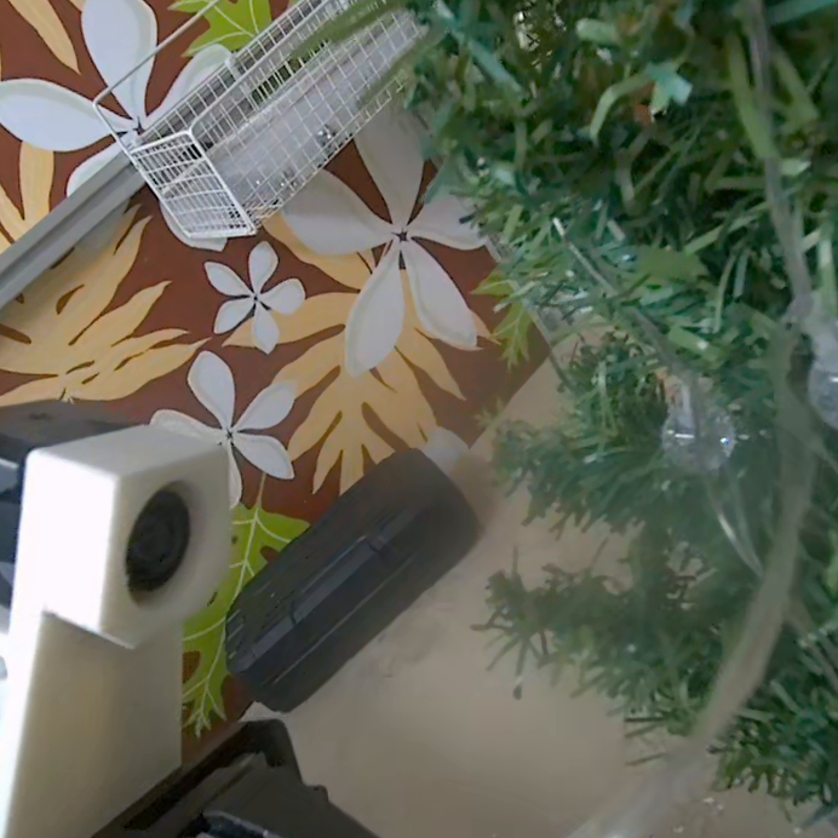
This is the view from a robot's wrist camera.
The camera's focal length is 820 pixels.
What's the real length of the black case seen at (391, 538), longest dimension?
Looks like 0.238 m.
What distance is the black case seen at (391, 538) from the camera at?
Estimated at 0.688 m.
